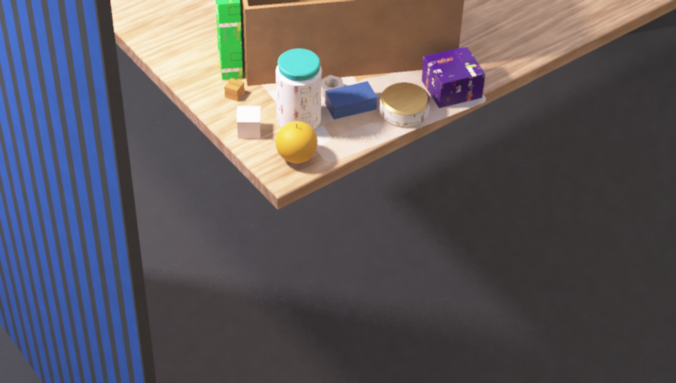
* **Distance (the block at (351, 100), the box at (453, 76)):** 0.6 ft
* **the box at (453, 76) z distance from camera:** 7.7 ft
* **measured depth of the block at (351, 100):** 7.7 ft
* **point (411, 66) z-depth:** 8.0 ft
